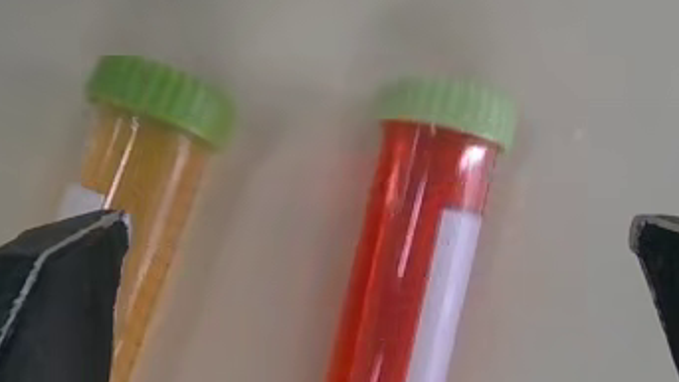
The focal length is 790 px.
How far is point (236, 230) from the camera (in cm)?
20.0
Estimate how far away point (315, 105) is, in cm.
20.7
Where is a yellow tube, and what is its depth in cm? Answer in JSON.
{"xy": [139, 183], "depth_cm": 17.8}
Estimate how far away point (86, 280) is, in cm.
8.4
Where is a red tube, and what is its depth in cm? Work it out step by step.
Position in the image: (414, 307)
Opposite edges: (340, 308), (455, 330)
Apparent size = sqrt((455 - 340)**2 + (330 - 308)**2) = 117 px
Real size ~ 2.8 cm
Depth = focal length * real size / apparent size = 790 * 2.8 / 117 = 18.9 cm
